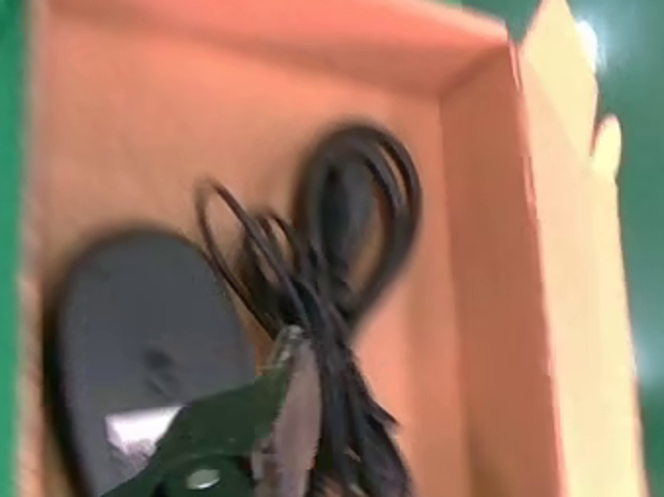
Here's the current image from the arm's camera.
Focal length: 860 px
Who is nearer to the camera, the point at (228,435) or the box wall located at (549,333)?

the point at (228,435)

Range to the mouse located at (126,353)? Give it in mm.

286 mm

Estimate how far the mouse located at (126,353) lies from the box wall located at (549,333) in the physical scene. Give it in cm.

16.0 cm

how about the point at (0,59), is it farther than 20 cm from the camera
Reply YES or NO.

YES

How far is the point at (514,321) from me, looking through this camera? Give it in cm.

34.5 cm

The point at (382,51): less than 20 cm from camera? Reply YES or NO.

NO

